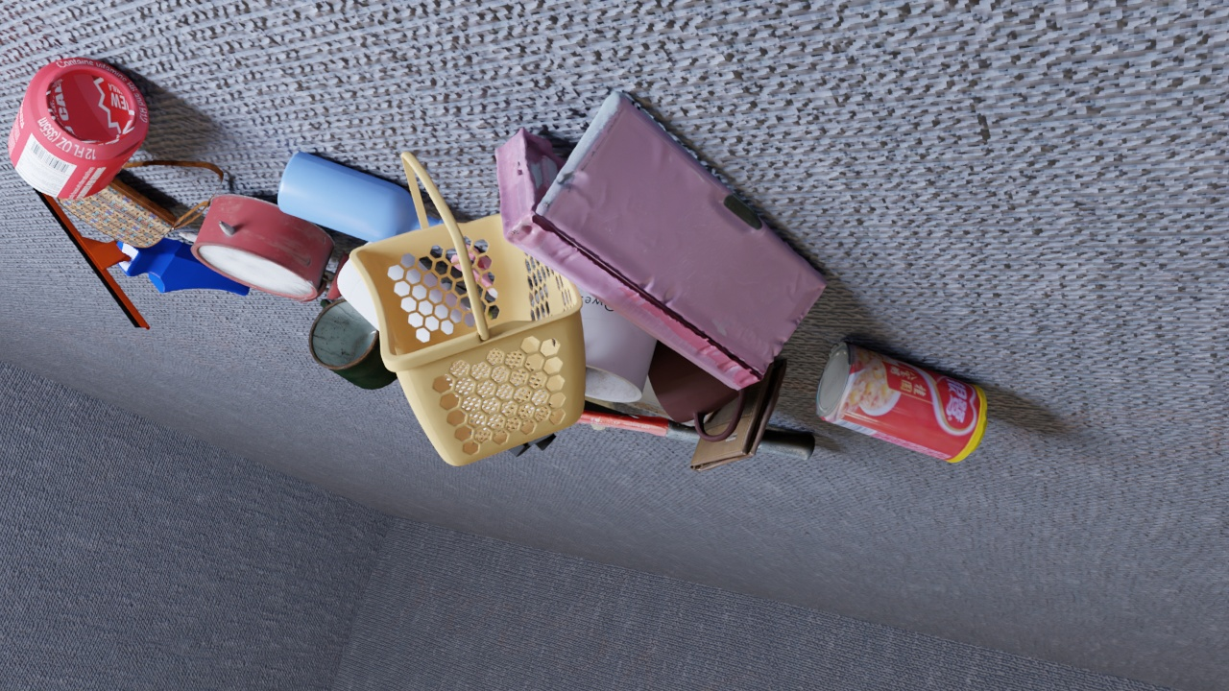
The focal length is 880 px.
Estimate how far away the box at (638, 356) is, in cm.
84.6
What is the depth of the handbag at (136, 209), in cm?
78.9
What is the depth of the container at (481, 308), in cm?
59.0
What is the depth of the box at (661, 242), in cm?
57.1
